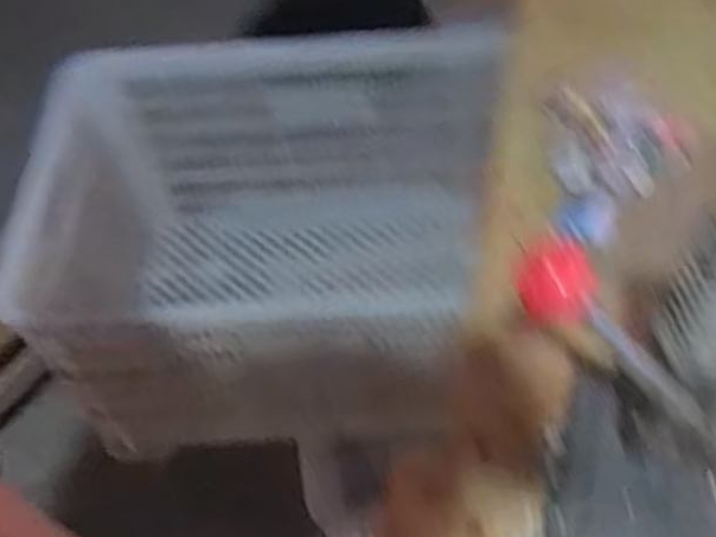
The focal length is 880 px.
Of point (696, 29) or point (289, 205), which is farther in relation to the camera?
point (289, 205)

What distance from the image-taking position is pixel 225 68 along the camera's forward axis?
1.189 metres

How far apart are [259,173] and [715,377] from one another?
917mm

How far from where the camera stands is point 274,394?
1064 mm

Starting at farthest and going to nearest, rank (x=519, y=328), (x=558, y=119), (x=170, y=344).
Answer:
1. (x=170, y=344)
2. (x=558, y=119)
3. (x=519, y=328)

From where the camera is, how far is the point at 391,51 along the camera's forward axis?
1171mm

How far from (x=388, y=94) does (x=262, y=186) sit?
23.8cm

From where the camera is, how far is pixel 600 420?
2.156 ft

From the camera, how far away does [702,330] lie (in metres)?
0.465

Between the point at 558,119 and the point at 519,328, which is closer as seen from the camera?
the point at 519,328

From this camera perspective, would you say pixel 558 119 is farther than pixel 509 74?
No

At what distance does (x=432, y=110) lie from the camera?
124.3 centimetres

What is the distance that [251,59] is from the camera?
1186 mm

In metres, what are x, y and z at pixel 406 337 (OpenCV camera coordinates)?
(0.055, 0.077, 0.995)

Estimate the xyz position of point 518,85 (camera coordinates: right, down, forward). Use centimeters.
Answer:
(22.1, -25.1, 120.0)

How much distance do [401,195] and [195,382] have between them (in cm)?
45.3

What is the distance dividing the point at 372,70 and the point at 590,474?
2.333 ft

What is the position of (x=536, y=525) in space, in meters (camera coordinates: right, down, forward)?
(0.131, 0.188, 0.635)

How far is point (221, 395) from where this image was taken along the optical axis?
1055 millimetres

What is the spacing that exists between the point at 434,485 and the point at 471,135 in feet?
2.322

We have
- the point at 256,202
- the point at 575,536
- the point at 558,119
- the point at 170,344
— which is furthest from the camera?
the point at 256,202

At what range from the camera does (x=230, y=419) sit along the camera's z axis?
3.572 feet

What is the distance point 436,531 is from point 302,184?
0.757m
